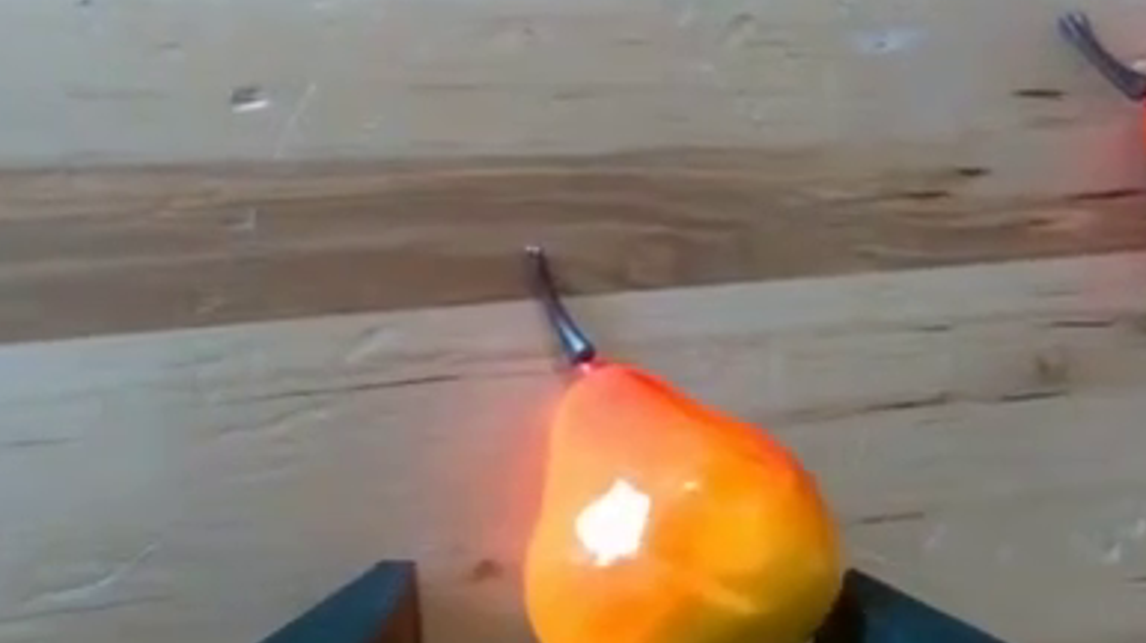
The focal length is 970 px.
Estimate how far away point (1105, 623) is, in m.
0.13
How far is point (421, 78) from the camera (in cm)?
10.6
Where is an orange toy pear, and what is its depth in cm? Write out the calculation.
Position in the image: (686, 543)
Endpoints: (547, 474), (811, 477)
Size in pixels = sqrt((811 - 547)**2 + (477 - 474)**2) = 264 px
True size ~ 2.6 cm
Depth = focal length * true size / size in pixels = 970 * 2.6 / 264 = 9.6 cm
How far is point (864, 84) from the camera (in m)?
0.12
